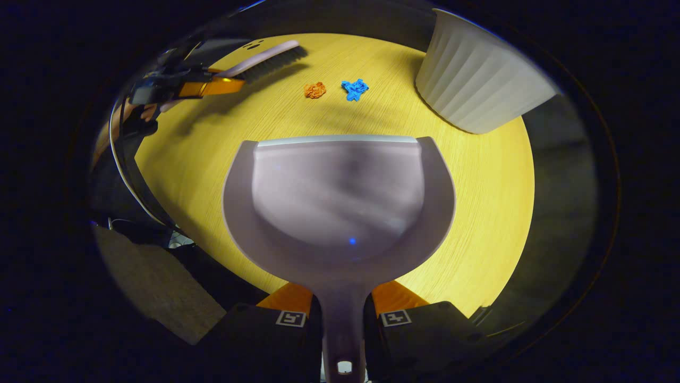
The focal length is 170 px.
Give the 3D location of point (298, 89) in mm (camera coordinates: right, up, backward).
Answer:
(-81, 232, -260)

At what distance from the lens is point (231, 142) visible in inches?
9.54

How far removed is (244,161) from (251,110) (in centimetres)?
18.6

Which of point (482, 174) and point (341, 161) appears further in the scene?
point (482, 174)

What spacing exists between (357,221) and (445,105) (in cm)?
25.8

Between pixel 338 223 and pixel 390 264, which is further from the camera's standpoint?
pixel 338 223

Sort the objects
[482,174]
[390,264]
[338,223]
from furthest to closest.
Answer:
1. [482,174]
2. [338,223]
3. [390,264]

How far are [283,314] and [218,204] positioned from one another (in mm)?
237

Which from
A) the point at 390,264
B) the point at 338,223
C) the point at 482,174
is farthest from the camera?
the point at 482,174

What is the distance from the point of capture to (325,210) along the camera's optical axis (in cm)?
16.8

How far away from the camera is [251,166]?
0.17m

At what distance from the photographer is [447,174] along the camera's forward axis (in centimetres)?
13.4

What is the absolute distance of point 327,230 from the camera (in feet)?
0.53

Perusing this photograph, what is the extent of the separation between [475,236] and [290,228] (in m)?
0.28

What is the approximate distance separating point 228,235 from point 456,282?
37.2cm

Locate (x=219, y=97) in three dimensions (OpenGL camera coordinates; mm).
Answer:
(-305, 278, -271)

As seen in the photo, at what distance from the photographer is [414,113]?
246 millimetres

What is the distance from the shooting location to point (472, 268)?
197 millimetres

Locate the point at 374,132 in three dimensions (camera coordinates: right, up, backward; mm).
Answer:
(52, 109, -240)

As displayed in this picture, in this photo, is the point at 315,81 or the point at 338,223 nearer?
the point at 338,223

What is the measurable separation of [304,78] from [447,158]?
0.32 m

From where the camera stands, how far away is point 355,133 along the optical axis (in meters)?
0.24

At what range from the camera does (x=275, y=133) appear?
244 millimetres
